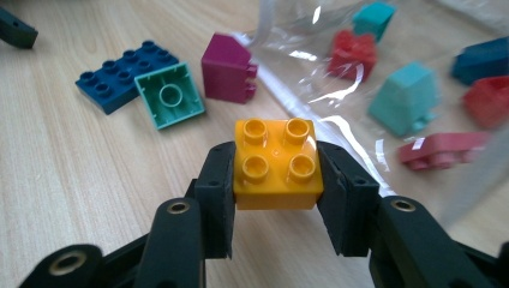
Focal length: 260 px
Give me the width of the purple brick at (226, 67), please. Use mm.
35 mm
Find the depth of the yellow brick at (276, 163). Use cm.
9.4 cm
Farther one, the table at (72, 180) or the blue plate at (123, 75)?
the blue plate
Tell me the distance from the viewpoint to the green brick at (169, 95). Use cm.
15.9 cm
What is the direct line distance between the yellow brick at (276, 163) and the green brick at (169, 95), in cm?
9.6 cm
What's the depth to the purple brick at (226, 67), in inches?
6.3 in
